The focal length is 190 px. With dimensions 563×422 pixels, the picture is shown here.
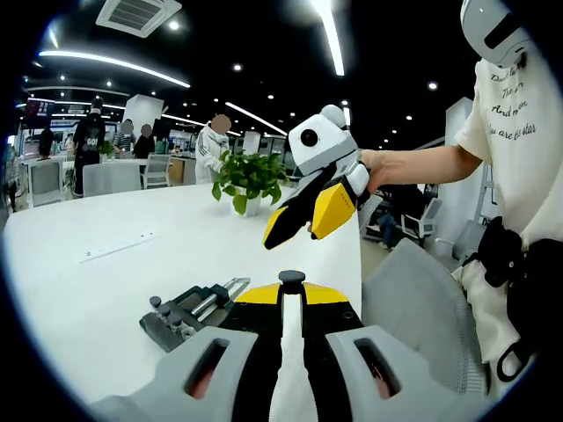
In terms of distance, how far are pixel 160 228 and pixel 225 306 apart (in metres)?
0.417

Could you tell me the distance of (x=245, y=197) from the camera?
2.487ft

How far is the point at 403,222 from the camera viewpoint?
7.154 feet

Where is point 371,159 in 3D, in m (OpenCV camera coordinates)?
(0.115, -0.061, 0.234)

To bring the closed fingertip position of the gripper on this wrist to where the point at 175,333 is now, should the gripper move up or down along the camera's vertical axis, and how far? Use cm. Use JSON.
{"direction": "down", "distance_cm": 10.3}

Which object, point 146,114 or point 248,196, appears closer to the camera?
point 248,196

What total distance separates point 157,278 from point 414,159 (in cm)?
53.2

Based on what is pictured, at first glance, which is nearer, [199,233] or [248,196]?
[199,233]

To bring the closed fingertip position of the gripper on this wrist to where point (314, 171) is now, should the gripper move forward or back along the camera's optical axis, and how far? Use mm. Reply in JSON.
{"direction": "forward", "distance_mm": 122}

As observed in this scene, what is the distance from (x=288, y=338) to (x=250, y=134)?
222.08 inches

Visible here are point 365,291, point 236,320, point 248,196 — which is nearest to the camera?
point 236,320

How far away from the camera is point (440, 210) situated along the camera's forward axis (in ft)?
6.104

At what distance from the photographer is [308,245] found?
2.078 feet

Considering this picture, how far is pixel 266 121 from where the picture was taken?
5.423 meters

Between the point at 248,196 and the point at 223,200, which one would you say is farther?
the point at 223,200

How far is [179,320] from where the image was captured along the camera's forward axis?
165mm

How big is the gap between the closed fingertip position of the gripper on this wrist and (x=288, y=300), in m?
0.266

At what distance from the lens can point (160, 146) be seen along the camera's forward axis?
10.064 ft

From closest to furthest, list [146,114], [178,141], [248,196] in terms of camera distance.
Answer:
[248,196] → [146,114] → [178,141]

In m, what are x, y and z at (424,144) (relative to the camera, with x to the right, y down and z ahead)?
(3.979, -1.740, 4.184)

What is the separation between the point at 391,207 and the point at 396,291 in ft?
8.972

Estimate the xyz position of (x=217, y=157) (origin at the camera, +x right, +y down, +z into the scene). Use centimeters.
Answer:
(-65.4, -42.5, 159.0)

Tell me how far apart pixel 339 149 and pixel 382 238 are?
9.912ft

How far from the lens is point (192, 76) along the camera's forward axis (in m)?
3.164

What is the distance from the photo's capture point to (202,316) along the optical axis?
22.1 centimetres

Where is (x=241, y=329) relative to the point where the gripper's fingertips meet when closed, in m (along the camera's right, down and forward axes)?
(-0.022, -0.010, -0.057)

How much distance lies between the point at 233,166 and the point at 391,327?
0.771 meters
